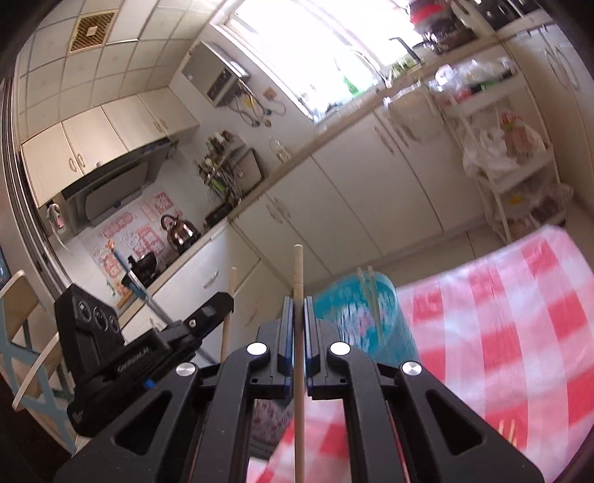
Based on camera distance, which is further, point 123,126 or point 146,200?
point 146,200

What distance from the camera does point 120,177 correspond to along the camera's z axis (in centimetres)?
115.3

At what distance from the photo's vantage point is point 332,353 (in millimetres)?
76

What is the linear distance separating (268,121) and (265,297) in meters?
1.26

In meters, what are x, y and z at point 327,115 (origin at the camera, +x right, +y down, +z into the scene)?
(0.196, -0.906, 1.355)

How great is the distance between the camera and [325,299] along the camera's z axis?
28.5 cm

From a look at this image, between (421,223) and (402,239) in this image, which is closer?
(421,223)

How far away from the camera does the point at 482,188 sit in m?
0.68

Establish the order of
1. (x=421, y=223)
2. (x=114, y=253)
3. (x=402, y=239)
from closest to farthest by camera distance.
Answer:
1. (x=114, y=253)
2. (x=421, y=223)
3. (x=402, y=239)

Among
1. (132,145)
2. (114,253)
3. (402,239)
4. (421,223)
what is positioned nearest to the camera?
(114,253)

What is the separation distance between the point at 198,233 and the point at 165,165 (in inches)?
34.73

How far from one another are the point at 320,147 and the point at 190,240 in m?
1.06

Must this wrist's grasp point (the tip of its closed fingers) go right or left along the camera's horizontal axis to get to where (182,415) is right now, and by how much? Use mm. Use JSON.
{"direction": "left", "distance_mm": 35}

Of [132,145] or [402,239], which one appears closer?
[402,239]

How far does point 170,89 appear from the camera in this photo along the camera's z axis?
157.3cm

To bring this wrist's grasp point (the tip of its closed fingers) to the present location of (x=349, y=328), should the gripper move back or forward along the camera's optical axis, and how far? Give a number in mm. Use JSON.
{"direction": "forward", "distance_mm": 123}

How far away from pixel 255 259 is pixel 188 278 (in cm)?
51.3

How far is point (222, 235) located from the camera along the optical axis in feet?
4.66

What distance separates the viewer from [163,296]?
101.2 cm

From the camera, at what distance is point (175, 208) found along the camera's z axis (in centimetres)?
175.3

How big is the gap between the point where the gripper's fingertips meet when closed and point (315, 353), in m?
0.05

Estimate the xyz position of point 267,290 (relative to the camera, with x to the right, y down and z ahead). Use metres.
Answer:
(-0.207, 0.278, 1.513)

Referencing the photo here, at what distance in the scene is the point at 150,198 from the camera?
1.61 metres

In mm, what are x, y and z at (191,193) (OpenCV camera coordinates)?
(-984, -509, 1892)

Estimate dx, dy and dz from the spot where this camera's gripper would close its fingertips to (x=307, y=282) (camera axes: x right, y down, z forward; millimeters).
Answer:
(58, 192, 1438)

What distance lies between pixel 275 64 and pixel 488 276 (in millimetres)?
1793

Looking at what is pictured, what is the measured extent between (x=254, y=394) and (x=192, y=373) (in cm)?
2.2
